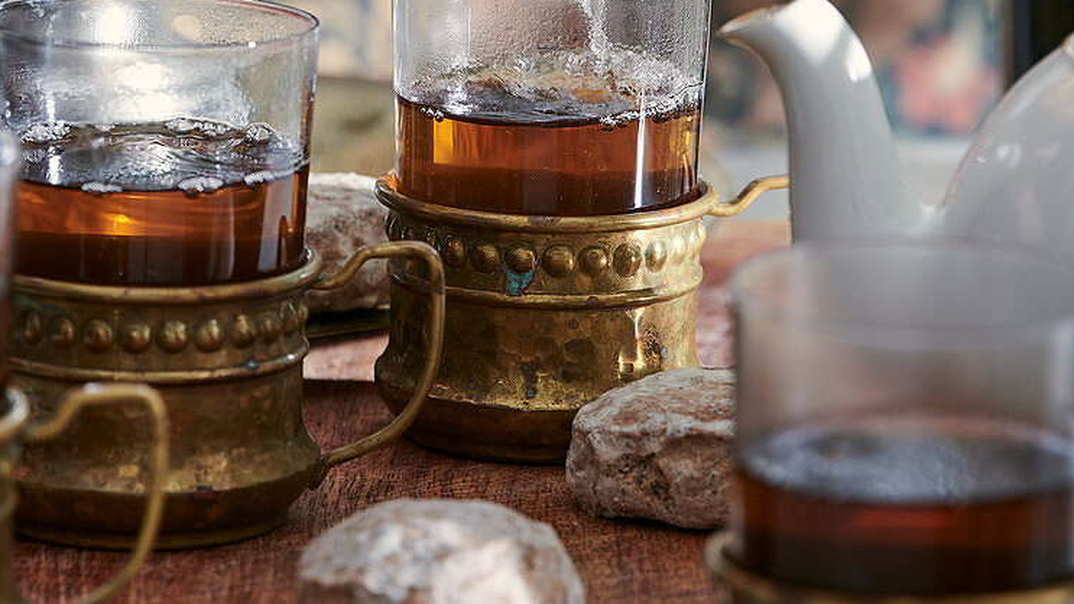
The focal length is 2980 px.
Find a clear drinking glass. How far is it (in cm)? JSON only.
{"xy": [152, 133], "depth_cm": 66.6}
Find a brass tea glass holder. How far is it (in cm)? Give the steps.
Pixel: (200, 392)
Edges: (28, 450), (441, 325)
Size in the image = sqrt((441 - 28)^2 + (450 - 325)^2) = 432 px
True size: about 9.4 cm
Depth = focal length * true size / size in the image = 2980 * 9.4 / 432 = 64.8 cm
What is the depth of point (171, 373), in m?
0.647
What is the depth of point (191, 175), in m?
0.651
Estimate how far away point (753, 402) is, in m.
0.559
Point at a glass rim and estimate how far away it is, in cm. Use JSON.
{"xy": [155, 46], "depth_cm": 64.5}
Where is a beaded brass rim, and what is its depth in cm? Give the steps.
Pixel: (563, 249)
Edges: (388, 230), (782, 182)
Size in the image = sqrt((782 - 388)^2 + (230 - 182)^2) = 397 px
True size: about 9.4 cm
Depth = focal length * true size / size in the image = 2980 * 9.4 / 397 = 70.6 cm
